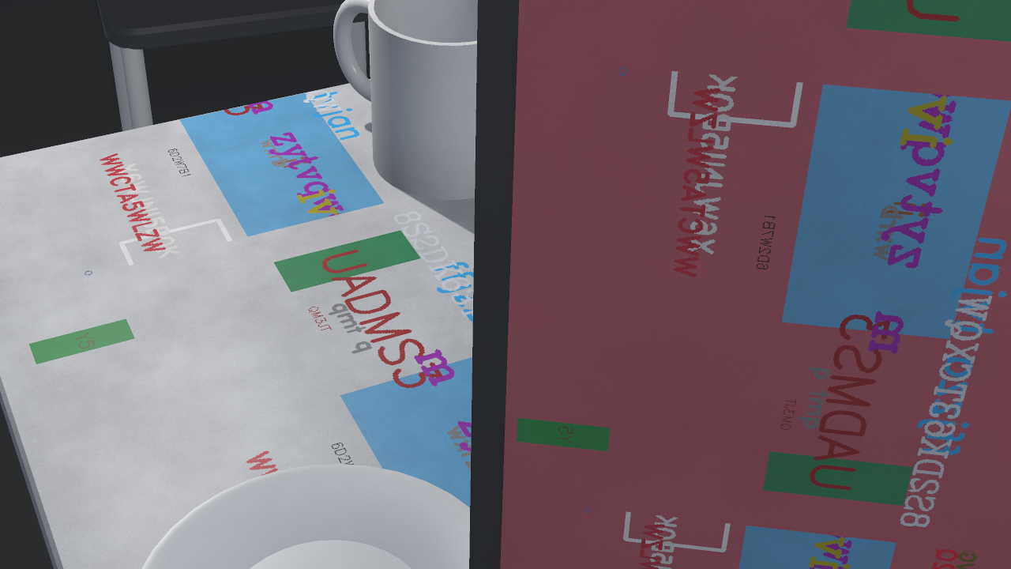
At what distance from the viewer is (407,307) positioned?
74.6 centimetres

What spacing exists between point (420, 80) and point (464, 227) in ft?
0.265

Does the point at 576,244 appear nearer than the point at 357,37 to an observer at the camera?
Yes

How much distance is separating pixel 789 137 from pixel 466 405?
0.374 m

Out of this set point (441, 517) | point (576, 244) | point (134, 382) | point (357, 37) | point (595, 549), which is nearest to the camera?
point (576, 244)

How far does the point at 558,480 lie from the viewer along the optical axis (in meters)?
0.410

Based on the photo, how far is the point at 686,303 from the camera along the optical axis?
1.206 feet

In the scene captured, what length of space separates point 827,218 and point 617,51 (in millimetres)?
63

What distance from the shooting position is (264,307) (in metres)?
0.743

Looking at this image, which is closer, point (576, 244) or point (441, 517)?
point (576, 244)

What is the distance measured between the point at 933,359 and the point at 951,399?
0.045 feet

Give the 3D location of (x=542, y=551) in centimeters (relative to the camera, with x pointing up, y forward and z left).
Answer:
(-7.5, 42.7, -1.0)

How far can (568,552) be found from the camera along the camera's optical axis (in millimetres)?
426

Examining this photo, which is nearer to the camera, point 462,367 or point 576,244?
point 576,244

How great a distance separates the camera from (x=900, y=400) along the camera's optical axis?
0.377 meters

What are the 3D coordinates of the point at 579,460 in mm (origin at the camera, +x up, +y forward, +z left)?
(-47, 404, -20)

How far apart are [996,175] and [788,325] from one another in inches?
2.41

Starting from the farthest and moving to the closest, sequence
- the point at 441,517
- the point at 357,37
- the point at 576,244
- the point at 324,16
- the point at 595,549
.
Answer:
the point at 357,37 > the point at 324,16 > the point at 441,517 > the point at 595,549 > the point at 576,244

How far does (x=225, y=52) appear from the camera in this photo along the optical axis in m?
2.840

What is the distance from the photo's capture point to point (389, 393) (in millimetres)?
696

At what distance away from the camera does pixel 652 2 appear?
0.321 meters

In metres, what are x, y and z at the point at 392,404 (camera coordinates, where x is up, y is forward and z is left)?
(-0.054, 0.690, 0.051)

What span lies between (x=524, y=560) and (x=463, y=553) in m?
0.177
